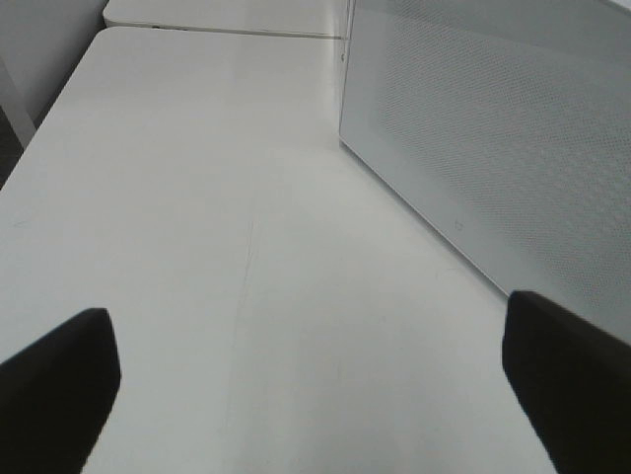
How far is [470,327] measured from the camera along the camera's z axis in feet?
1.421

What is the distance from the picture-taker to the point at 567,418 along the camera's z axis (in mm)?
97

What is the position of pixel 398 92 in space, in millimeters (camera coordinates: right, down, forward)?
(79, -114, 452)

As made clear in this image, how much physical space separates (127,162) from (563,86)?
44.9 cm

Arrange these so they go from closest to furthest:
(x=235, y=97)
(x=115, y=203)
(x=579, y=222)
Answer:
1. (x=579, y=222)
2. (x=115, y=203)
3. (x=235, y=97)

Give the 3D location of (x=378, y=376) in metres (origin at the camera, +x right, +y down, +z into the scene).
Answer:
(0.053, 0.132, 0.401)

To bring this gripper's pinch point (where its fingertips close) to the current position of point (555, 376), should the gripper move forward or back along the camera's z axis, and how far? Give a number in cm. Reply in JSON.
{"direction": "back", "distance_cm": 2.0}

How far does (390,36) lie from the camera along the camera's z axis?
0.431m

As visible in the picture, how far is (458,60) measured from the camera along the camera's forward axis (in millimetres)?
375

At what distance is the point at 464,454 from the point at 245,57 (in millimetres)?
578

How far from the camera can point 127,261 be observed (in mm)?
471

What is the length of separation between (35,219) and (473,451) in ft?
1.510

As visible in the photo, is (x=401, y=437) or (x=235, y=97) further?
(x=235, y=97)

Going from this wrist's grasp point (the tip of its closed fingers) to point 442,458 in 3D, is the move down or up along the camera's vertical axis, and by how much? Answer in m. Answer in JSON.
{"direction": "down", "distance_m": 0.147}

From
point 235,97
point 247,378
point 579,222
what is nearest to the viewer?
point 579,222

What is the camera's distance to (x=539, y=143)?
342 millimetres

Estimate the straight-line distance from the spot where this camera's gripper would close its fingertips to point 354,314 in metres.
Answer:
0.325

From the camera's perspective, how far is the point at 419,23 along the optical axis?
39.5cm

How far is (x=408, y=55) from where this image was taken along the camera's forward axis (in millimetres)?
421

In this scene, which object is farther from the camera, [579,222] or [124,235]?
[124,235]

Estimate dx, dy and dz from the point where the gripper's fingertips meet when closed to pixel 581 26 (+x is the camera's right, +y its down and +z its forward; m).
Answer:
(0.155, -0.141, 0.164)

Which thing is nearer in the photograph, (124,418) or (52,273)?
(124,418)

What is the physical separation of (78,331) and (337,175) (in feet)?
1.526

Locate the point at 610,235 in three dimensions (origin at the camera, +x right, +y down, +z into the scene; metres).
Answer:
(0.195, 0.013, 0.322)

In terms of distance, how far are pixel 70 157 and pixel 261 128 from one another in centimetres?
22.4

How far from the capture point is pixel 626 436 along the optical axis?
80mm

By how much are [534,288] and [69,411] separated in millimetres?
381
